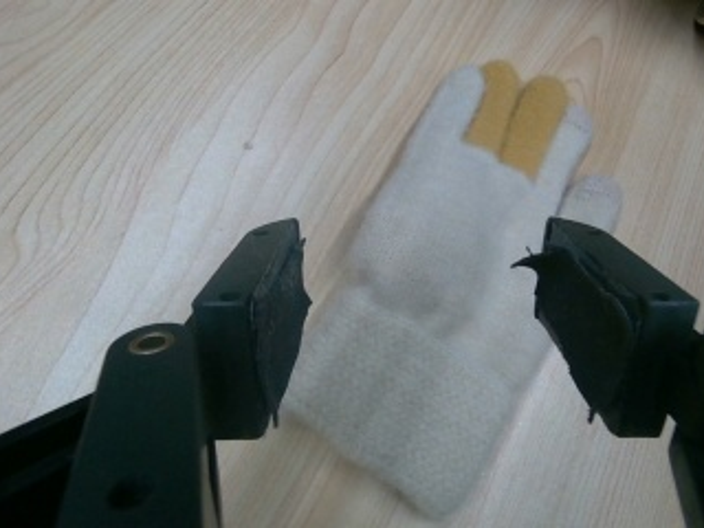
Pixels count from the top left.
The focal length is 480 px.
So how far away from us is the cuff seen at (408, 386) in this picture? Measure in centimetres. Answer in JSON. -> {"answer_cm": 16.3}
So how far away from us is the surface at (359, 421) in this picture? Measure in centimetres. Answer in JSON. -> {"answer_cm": 15.9}
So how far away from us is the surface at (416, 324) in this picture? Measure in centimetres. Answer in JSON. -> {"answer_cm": 16.9}
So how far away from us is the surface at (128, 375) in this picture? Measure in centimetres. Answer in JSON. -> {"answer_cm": 6.9}
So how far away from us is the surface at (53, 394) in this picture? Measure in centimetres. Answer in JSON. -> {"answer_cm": 17.0}
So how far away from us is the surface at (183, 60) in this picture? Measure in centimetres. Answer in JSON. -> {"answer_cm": 22.6}
